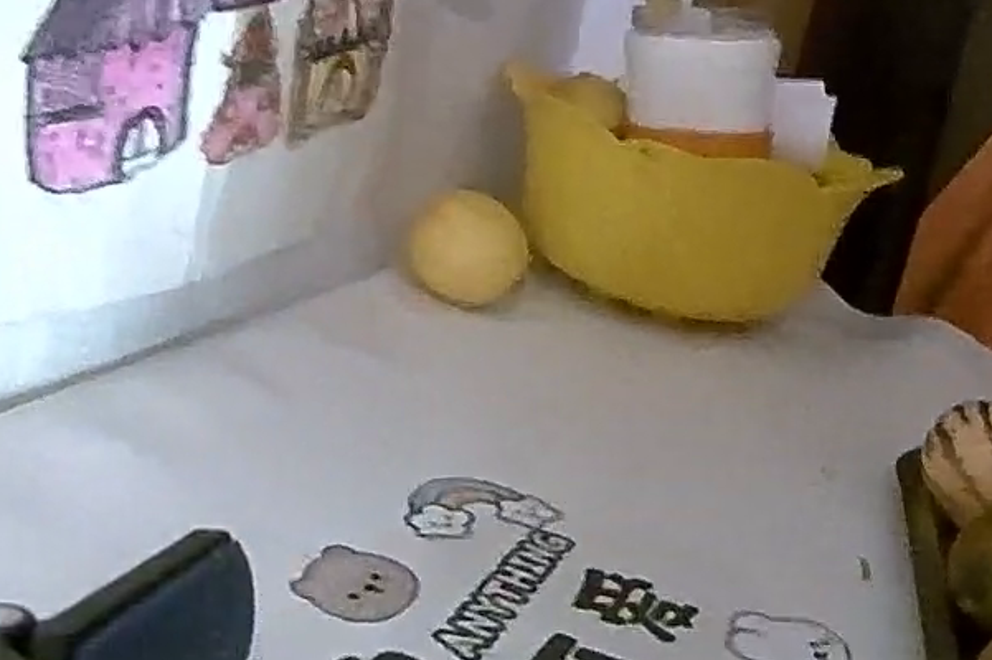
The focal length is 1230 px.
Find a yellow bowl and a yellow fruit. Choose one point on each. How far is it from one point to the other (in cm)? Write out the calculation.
Yellow bowl: pixel (664, 230), depth ≈ 61.2 cm
Yellow fruit: pixel (471, 253), depth ≈ 58.2 cm
Gap across the image ≈ 9.3 cm
Depth gap = 61.2 - 58.2 = 3.0 cm
Distance = sqrt(gap across the image^2 + depth gap^2) = sqrt(9.3^2 + 3.0^2) = 9.8 cm
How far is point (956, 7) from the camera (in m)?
0.943
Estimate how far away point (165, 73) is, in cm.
39.0
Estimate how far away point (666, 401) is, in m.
0.544
